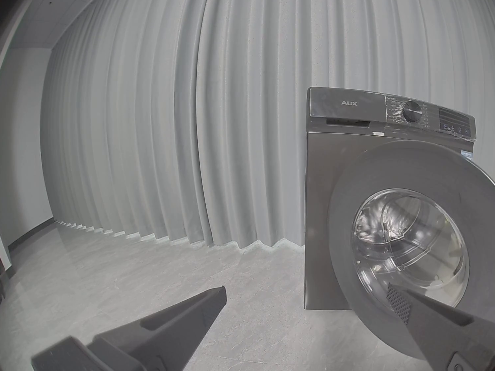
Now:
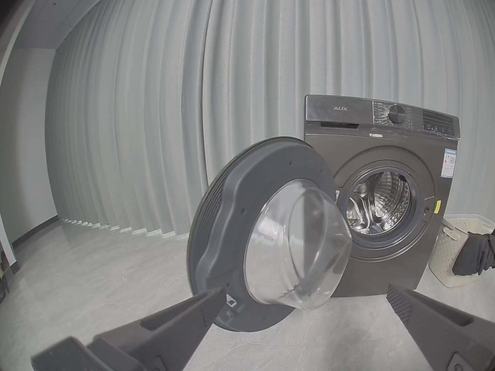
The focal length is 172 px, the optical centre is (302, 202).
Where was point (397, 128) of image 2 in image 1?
[412, 127]
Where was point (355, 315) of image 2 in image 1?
[360, 329]
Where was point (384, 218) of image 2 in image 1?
[390, 225]
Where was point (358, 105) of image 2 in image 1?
[369, 100]
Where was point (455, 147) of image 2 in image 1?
[470, 149]
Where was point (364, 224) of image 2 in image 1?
[368, 231]
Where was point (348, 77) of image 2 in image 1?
[352, 73]
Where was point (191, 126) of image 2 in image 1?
[185, 125]
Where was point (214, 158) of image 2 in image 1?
[208, 159]
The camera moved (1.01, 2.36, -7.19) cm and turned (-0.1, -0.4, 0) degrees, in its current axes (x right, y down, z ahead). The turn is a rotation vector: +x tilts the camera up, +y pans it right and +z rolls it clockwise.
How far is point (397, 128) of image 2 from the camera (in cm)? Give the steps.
Same point in image 1: (412, 127)
Lens distortion: too large to triangulate
Depth by eye ≈ 49.0 cm
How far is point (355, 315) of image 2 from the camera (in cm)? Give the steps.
Same point in image 1: (360, 329)
Lens distortion: too large to triangulate
Depth by eye ≈ 66.0 cm
